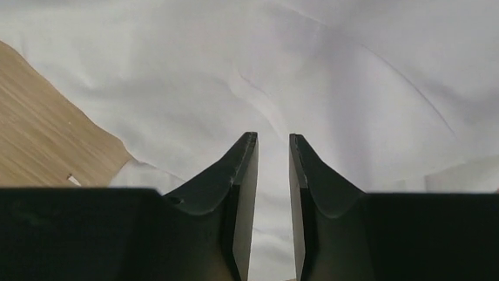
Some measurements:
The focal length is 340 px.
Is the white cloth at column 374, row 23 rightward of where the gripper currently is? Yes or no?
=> yes
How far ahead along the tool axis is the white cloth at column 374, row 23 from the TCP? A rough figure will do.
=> Roughly 9 centimeters.
